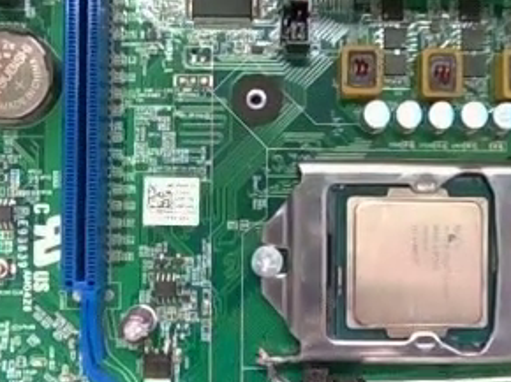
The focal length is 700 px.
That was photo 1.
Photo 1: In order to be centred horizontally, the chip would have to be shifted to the left.
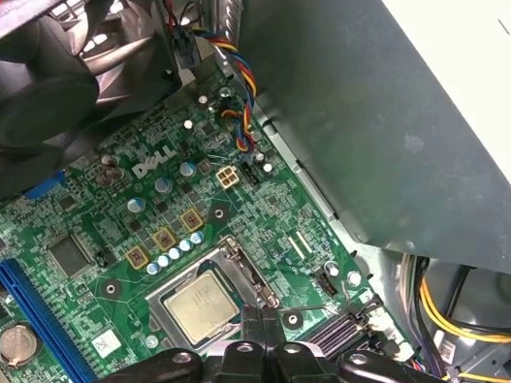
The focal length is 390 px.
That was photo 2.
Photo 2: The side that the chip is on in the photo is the left.
